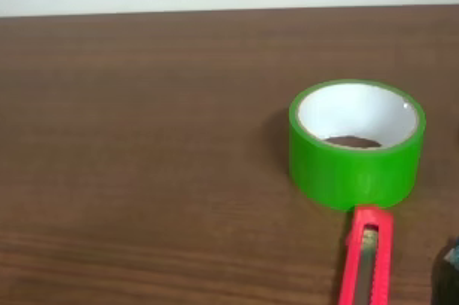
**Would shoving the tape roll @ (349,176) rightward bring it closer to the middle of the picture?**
no

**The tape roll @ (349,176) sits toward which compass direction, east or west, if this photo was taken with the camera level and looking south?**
west

